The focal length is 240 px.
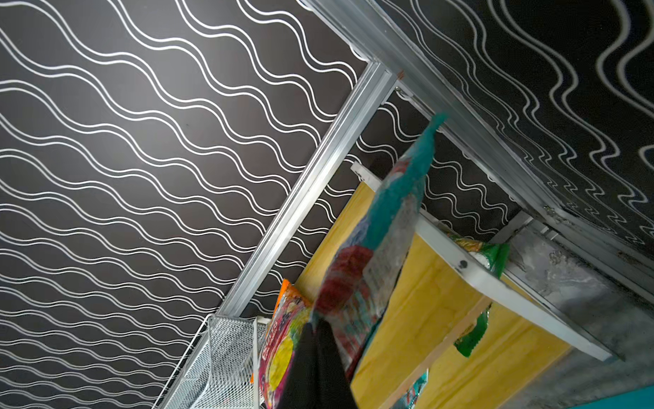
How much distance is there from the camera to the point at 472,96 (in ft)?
0.912

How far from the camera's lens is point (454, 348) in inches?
12.58

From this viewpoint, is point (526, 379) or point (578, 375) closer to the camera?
point (526, 379)

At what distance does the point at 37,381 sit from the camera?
468 millimetres

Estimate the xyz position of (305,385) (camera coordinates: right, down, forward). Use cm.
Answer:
(-0.6, 4.5, 6.5)

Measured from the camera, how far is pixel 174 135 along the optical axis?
0.288 meters

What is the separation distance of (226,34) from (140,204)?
24.4 centimetres

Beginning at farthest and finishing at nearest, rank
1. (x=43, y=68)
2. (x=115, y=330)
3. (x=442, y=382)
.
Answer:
(x=115, y=330), (x=442, y=382), (x=43, y=68)

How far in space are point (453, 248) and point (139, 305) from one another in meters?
0.517

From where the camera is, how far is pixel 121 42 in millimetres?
233

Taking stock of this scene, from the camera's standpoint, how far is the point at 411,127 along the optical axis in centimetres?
34.8

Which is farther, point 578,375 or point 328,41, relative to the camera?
point 578,375

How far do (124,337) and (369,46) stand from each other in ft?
2.065

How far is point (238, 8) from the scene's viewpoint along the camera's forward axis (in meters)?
0.239

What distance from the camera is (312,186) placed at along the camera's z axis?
0.326 metres

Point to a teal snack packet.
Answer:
(389,221)

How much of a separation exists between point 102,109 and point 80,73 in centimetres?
3.5

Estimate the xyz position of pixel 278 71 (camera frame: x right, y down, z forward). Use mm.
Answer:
(-58, -147, 275)
